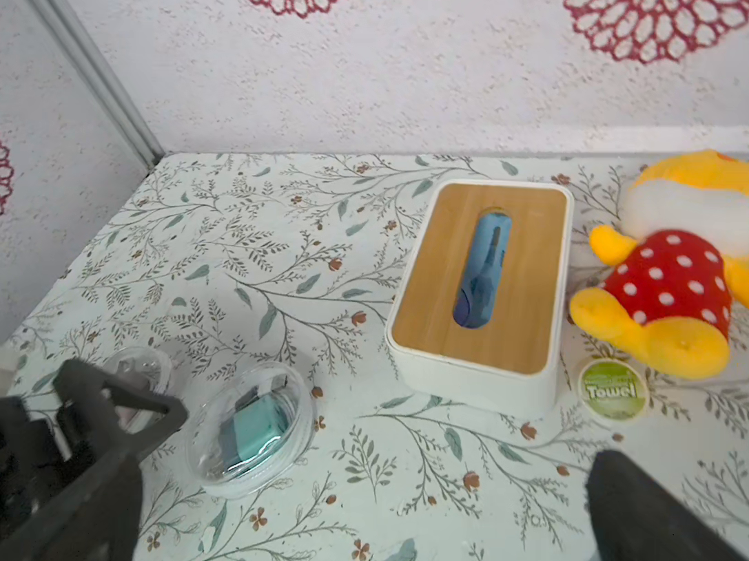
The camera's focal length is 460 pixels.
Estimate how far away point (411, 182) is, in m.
0.560
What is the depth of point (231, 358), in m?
0.458
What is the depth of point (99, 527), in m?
0.081
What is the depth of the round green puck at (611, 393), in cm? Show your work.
Actual span ≈ 4.2 cm
Opposite edges: (604, 418), (622, 362)
Span in pixels = √((622 - 604)² + (418 - 362)²) = 59 px
Distance from the camera = focal length · actual span / span in pixels = 460 · 4.2 / 59 = 32.7 cm
